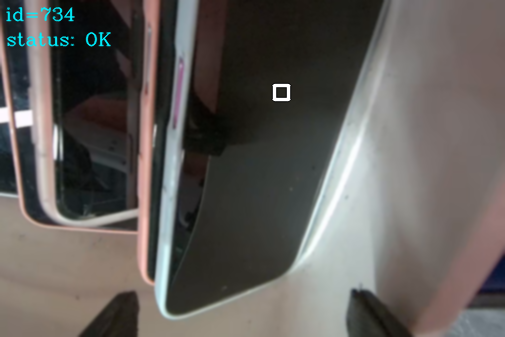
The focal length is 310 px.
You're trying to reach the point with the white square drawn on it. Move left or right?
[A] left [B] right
B

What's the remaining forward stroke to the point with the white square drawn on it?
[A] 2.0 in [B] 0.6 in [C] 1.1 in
A

